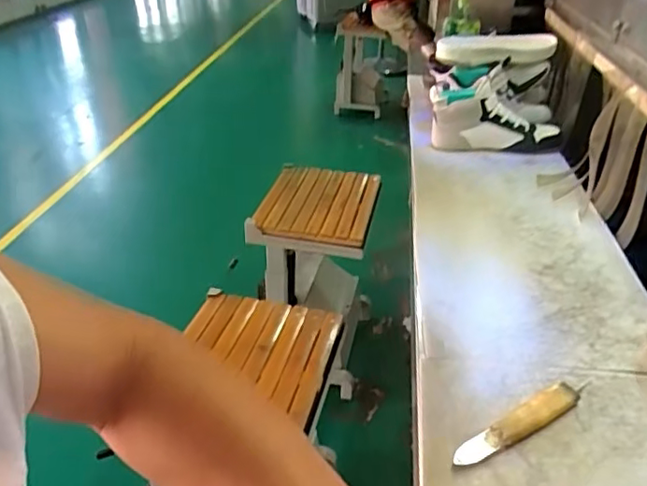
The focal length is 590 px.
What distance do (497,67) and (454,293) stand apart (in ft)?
2.09

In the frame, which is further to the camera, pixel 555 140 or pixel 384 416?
pixel 384 416

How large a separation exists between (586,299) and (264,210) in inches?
36.72

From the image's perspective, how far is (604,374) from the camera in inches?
25.88

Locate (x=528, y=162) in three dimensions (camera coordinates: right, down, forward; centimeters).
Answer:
(40.9, -16.1, 116.7)

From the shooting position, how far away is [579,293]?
2.586 ft

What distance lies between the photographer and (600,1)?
111.6cm

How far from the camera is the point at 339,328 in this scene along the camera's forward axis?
3.662 feet

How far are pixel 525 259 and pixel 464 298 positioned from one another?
136mm

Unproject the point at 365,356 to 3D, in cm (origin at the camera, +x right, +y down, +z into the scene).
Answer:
(13.8, 37.6, 193.7)

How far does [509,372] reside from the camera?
25.88 inches

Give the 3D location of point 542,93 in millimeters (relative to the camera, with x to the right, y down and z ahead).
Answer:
(515, -350, 1373)

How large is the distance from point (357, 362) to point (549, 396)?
4.453 feet

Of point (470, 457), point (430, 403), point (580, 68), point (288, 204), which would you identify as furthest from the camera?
point (288, 204)

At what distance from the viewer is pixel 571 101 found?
123.1 centimetres

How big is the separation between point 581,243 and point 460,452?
478mm

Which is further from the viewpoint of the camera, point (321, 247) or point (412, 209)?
point (321, 247)

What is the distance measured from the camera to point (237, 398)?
369mm

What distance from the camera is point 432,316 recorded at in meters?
0.74

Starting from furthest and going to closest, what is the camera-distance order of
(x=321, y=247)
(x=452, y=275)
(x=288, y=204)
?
(x=288, y=204) → (x=321, y=247) → (x=452, y=275)

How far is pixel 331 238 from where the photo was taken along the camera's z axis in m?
1.38

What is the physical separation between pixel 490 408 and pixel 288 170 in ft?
3.91

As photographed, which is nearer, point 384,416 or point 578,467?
point 578,467
